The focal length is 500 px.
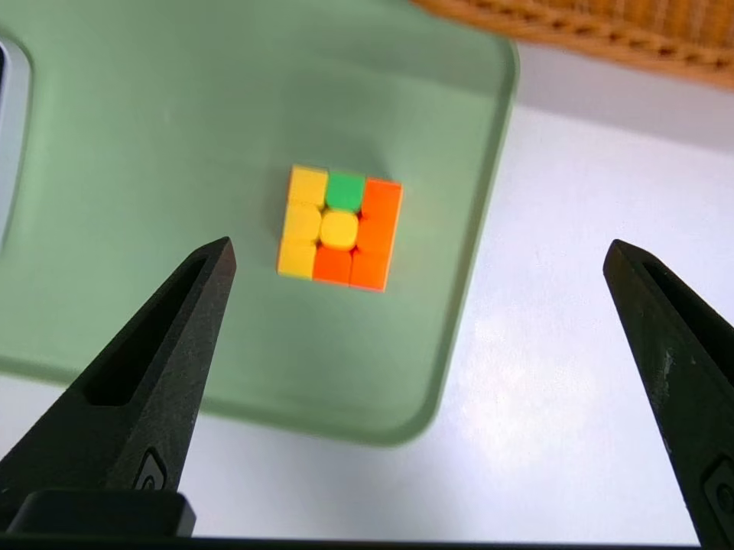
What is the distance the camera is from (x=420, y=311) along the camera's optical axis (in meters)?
0.316

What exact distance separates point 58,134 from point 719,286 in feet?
1.401

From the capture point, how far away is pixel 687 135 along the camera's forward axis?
1.007ft

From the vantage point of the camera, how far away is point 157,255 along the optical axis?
311 mm

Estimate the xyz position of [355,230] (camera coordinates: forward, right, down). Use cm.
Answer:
(25.5, -0.6, -2.3)

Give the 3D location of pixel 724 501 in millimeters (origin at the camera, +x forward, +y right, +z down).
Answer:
(74, 55, 35)

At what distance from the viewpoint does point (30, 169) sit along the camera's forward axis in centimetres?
30.3

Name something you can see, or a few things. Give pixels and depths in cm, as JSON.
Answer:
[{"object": "puzzle cube", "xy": [340, 228], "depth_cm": 25.5}]

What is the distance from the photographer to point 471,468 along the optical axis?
33.1cm

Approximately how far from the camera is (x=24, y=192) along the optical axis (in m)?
0.304

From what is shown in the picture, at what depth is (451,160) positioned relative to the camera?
30.5 cm

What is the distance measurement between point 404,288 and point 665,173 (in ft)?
0.594

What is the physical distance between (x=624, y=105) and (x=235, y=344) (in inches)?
11.29

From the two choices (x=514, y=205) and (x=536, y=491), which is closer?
(x=514, y=205)

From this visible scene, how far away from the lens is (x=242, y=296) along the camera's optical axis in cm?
31.4

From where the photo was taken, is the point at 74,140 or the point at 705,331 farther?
the point at 74,140

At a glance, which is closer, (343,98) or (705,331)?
(705,331)
